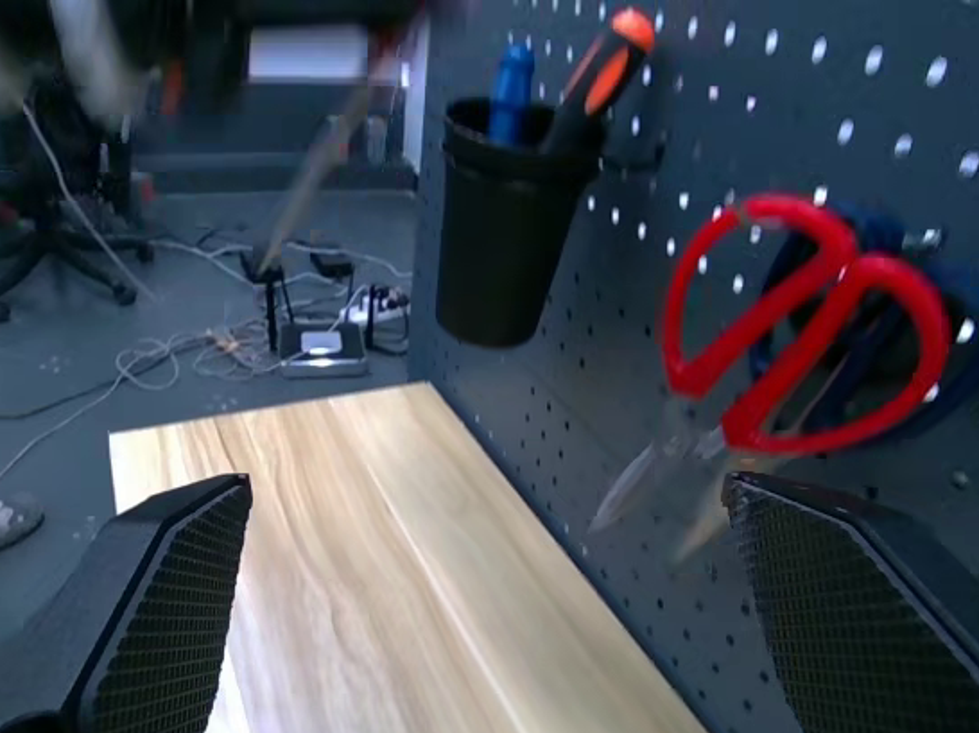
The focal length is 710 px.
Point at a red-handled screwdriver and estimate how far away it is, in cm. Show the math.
Pixel: (617, 52)
Edges: (574, 70), (616, 98)
Size in the image = sqrt((616 - 574)^2 + (98 - 70)^2) = 50 px
True size ≈ 2.3 cm
Depth = focal length * true size / size in the image = 710 * 2.3 / 50 = 32.7 cm
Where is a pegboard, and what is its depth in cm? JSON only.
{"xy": [825, 99], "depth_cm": 25.1}
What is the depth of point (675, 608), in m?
0.387
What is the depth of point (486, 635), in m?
0.423
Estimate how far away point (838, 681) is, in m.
0.078
